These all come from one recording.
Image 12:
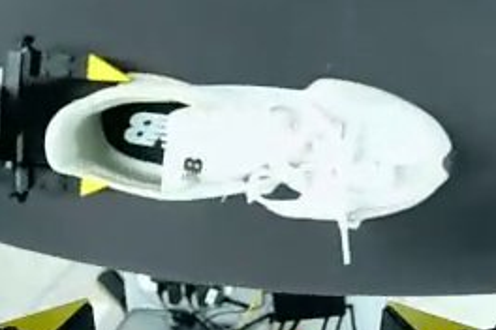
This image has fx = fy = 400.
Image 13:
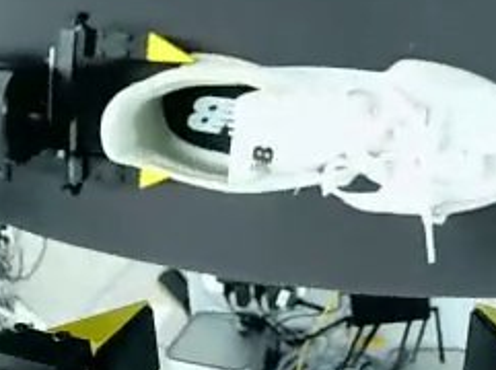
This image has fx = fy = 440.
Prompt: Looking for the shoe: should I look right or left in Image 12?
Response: right

